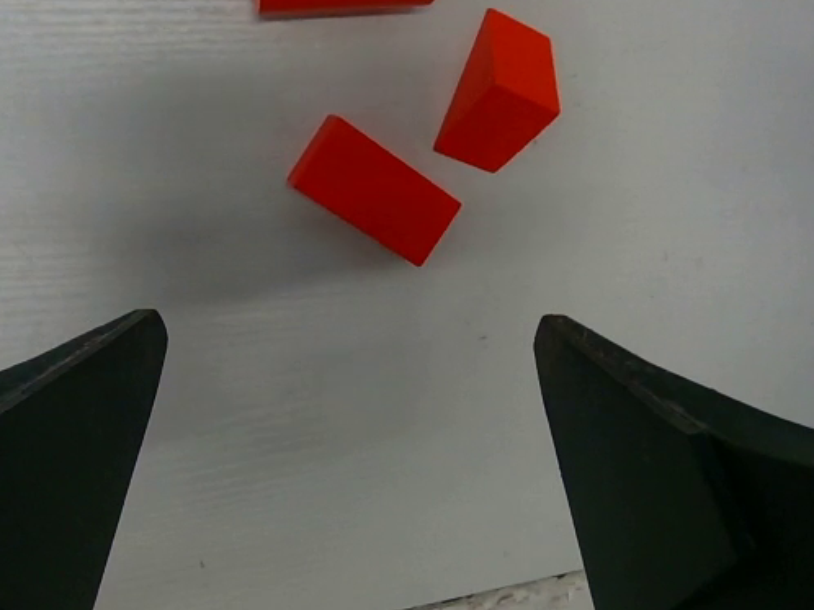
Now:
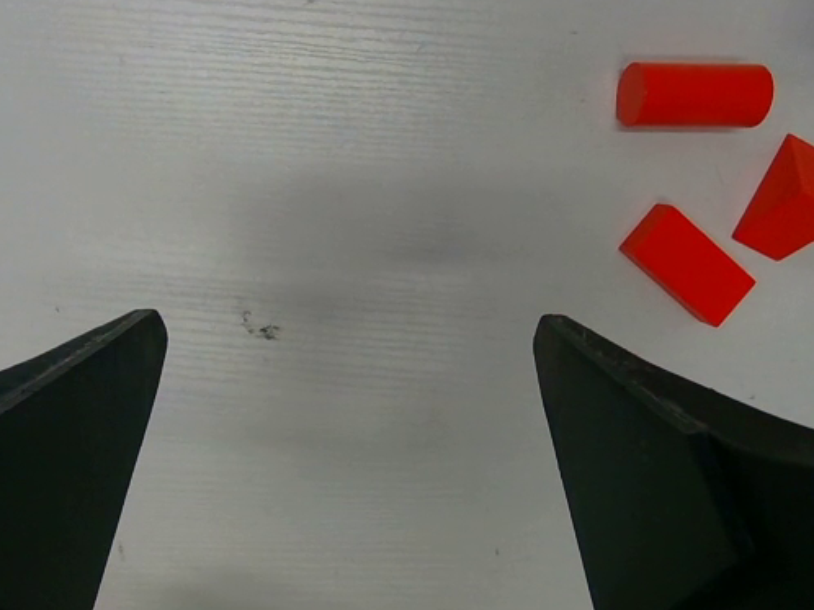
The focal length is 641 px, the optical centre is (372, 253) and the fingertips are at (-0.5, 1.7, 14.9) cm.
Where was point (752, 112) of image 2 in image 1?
out of view
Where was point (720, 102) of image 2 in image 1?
out of view
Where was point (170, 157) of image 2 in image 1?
out of view
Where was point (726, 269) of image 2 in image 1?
[424, 192]
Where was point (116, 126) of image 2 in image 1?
out of view
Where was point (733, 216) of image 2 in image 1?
[432, 122]
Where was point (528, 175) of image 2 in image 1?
[139, 93]
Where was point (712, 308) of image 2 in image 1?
[412, 243]
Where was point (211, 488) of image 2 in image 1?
out of view
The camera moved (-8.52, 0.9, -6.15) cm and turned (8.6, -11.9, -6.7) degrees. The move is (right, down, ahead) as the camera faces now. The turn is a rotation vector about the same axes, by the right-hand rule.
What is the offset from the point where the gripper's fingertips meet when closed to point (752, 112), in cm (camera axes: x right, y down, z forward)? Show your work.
Same point in image 1: out of view, so can't triangulate
Depth ≈ 23.5 cm
Right of the camera ≈ 14.1 cm
Down from the camera ≈ -5.3 cm
Offset = (right, down, depth) - fingertips = (14.1, -5.3, 23.5) - (-0.5, 1.7, 14.9) = (14.6, -7.0, 8.6) cm
Would the fingertips close on that exact spot? no
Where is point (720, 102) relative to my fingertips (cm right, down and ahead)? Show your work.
Same point in image 1: out of view, so can't triangulate
Depth ≈ 23.3 cm
Right of the camera ≈ 12.8 cm
Down from the camera ≈ -5.6 cm
Offset = (right, down, depth) - fingertips = (12.8, -5.6, 23.3) - (-0.5, 1.7, 14.9) = (13.3, -7.3, 8.4) cm
Would the fingertips close on that exact spot? no
